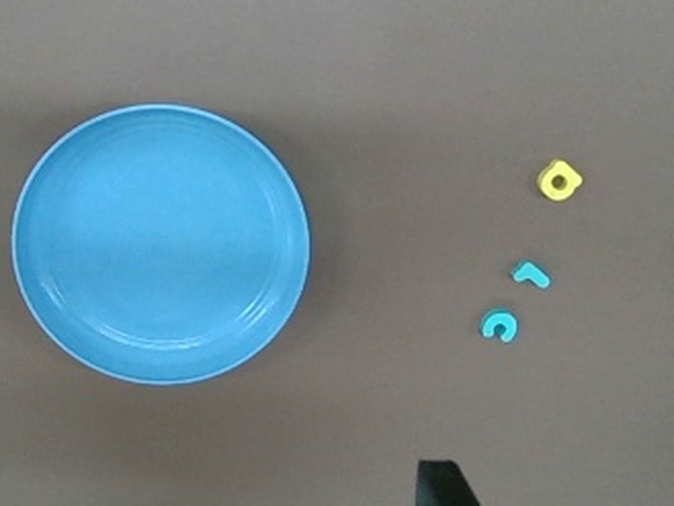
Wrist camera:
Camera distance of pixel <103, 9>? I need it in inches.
19.2 inches
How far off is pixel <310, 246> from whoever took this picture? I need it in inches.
22.2 inches
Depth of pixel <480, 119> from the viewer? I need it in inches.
21.7 inches
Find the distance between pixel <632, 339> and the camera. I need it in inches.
24.7 inches
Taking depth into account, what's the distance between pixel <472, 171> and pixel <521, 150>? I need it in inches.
1.4 inches
